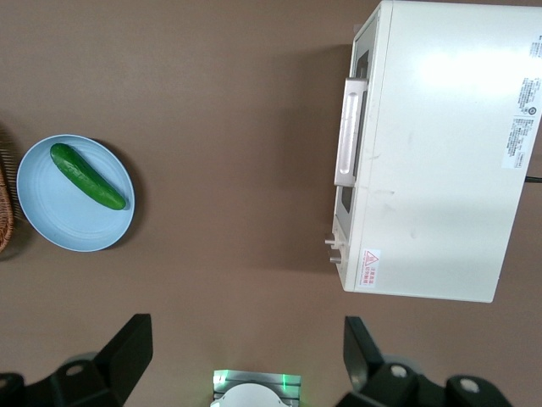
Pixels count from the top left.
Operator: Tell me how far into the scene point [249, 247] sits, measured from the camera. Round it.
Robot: I'd estimate 65 centimeters.
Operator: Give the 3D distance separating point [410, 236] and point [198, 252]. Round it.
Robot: About 41 centimeters, straight-line.
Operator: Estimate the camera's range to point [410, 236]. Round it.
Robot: It's roughly 42 centimeters from the lens.
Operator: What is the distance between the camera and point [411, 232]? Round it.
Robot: Looks like 42 centimeters.
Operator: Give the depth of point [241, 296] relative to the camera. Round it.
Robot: Approximately 68 centimeters.
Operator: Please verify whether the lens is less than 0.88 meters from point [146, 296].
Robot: yep
